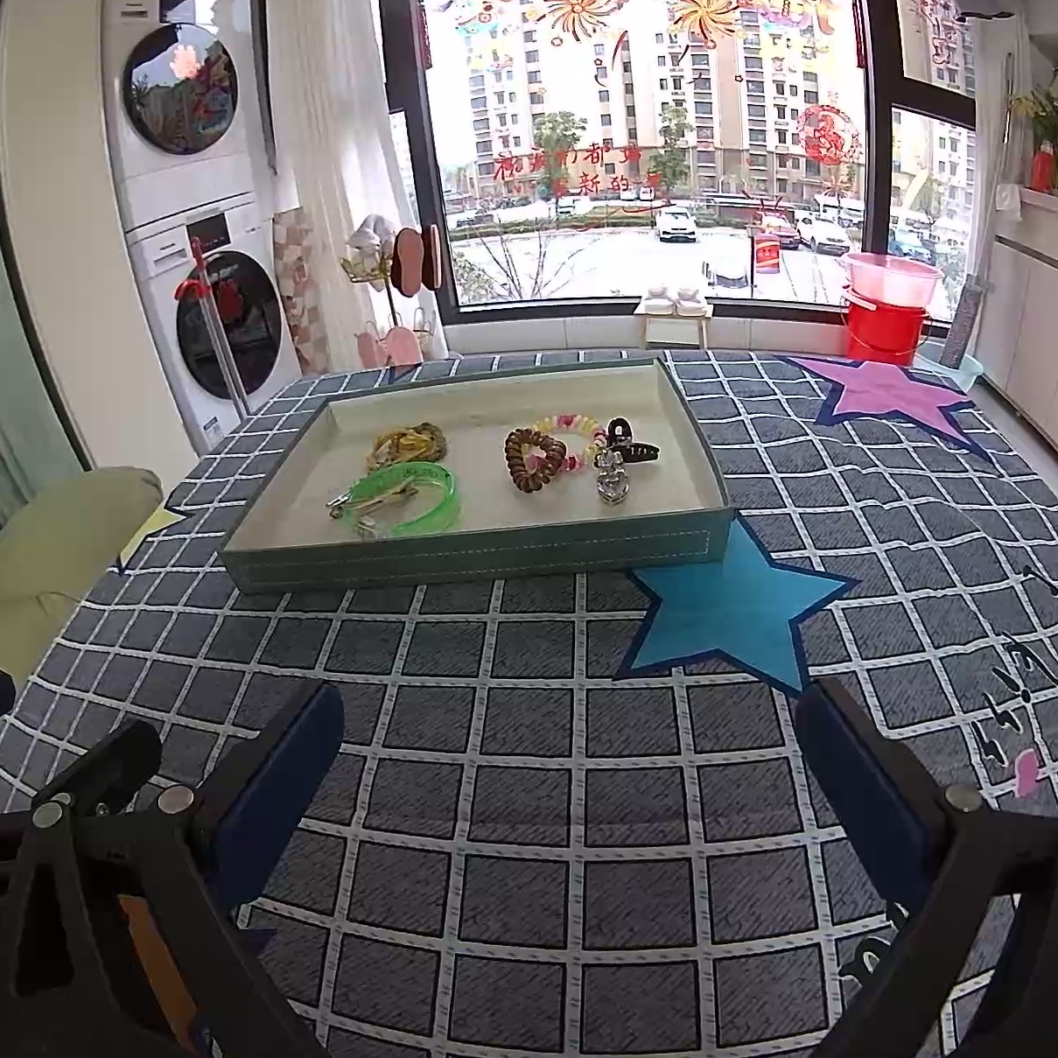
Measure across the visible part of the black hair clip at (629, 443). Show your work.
Real size ≈ 3.6 cm
Opposite edges: (609, 426), (649, 461)
Size in the image = √((649 − 609)² + (461 − 426)²) = 53 px
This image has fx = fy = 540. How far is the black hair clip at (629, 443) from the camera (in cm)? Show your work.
Distance = focal length × real size ÷ size in the image = 540 × 3.6 ÷ 53 = 36.7 cm
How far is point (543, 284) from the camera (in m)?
2.020
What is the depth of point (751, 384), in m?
0.446
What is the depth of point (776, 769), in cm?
18.4
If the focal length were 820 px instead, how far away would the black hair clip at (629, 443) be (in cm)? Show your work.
Distance = focal length × real size ÷ size in the image = 820 × 3.6 ÷ 53 = 55.7 cm
